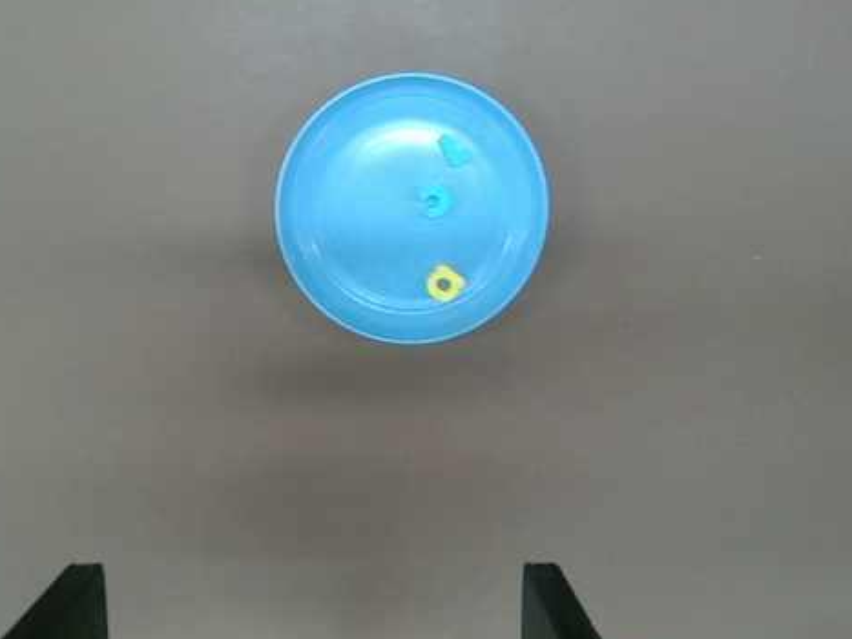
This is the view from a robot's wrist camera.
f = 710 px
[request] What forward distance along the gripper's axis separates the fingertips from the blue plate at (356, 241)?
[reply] about 0.384 metres
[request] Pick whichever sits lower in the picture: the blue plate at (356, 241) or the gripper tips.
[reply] the gripper tips
